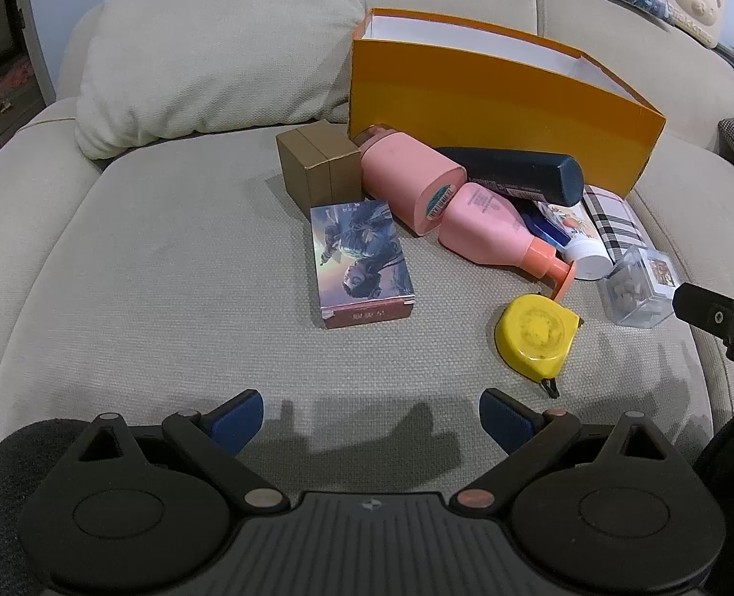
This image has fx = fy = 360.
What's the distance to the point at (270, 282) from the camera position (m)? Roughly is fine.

about 0.24 meters

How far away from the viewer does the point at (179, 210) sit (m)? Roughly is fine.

about 0.29 meters

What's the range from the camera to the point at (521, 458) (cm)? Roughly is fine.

about 7 centimeters

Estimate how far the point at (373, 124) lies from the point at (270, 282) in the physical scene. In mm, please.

about 153 millimeters

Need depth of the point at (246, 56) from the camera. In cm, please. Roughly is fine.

about 32 centimeters

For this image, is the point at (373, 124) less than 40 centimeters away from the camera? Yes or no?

yes

